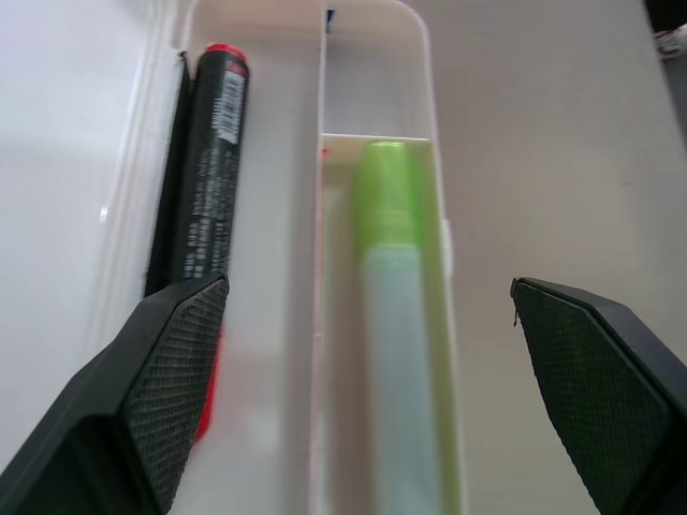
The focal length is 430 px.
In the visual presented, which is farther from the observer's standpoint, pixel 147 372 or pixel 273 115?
pixel 273 115

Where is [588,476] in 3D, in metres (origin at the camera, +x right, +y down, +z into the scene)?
(0.042, 0.037, 0.071)

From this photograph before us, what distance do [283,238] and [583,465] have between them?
0.11 m

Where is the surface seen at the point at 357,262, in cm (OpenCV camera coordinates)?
(0.5, 0.1, 14.4)

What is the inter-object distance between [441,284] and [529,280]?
48 mm

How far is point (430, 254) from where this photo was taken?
0.477ft

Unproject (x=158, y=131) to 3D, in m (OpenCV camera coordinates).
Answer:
(-0.068, -0.048, 0.154)

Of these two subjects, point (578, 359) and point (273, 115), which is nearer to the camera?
point (578, 359)

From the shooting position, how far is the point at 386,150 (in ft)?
0.48

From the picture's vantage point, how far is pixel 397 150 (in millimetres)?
148

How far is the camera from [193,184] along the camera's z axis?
13.9cm

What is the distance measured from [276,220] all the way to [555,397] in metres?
0.10

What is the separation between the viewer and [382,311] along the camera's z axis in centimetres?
13.6

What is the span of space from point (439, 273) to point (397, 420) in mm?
50

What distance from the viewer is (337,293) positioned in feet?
0.47

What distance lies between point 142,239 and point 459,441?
4.76 inches

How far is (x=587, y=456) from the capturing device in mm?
72

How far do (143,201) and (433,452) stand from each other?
126 millimetres

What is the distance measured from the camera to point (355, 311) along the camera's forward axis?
0.14 m

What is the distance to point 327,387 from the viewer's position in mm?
134

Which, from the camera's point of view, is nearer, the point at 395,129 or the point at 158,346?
the point at 158,346
